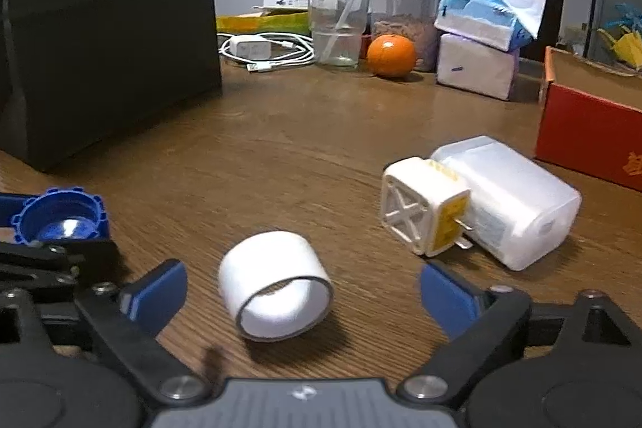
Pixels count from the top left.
the white plug adapter broader than 8 cm
Write 1 for yes and 0 for no.
0
Could you tell me how far apart the orange seen at (x=391, y=56) and the white plug adapter seen at (x=425, y=214) really are, in centimetres? Number only.
34.2
